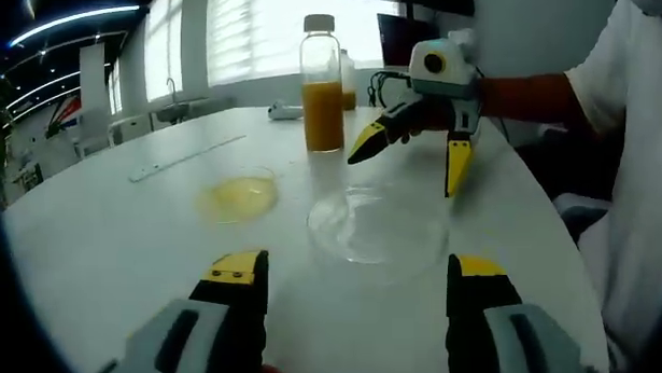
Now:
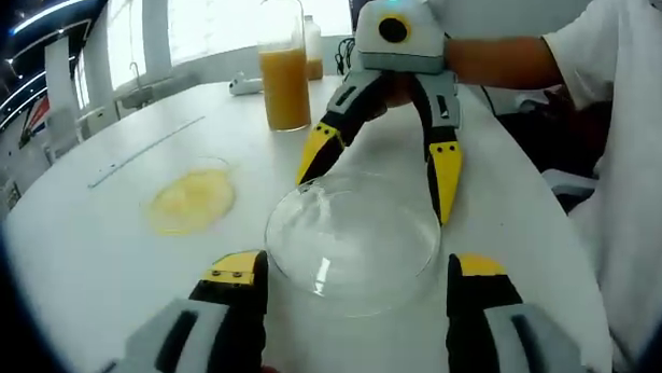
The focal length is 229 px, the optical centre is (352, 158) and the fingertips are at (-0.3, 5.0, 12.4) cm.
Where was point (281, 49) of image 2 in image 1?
[320, 81]
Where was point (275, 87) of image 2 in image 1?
[314, 113]
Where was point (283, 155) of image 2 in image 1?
[320, 171]
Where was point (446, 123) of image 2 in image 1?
[464, 130]
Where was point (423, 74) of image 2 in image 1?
[456, 98]
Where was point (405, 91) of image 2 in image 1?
[438, 114]
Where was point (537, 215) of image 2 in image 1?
[536, 222]
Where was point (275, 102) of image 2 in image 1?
[313, 126]
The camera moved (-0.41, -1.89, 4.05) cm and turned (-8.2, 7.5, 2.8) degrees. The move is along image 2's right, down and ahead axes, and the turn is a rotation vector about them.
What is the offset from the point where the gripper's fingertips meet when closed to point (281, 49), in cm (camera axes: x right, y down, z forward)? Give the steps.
Same point in image 1: (320, 81)
Lens distortion: too large to triangulate
Depth ≈ 26.1 cm
Right of the camera ≈ -9.1 cm
Down from the camera ≈ -14.1 cm
From the fingertips = (right, down, depth) − fingertips = (-9.1, -14.1, 26.1) − (-0.3, 5.0, 12.4) = (-8.8, -19.1, 13.7) cm
Between the fingers? no
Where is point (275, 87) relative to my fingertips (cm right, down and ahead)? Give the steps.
Same point in image 1: (314, 113)
Lens distortion: small
Corrected for the turn = (314, 113) rotated by (8.2, -7.5, -2.8) degrees = (277, 78)
Disparity in y = 78 − 87 = -9 px, too small to triangulate
Depth ≈ 28.3 cm
Right of the camera ≈ -10.3 cm
Down from the camera ≈ -9.4 cm
From the fingertips = (right, down, depth) − fingertips = (-10.3, -9.4, 28.3) − (-0.3, 5.0, 12.4) = (-10.0, -14.4, 15.9) cm
Between the fingers? no
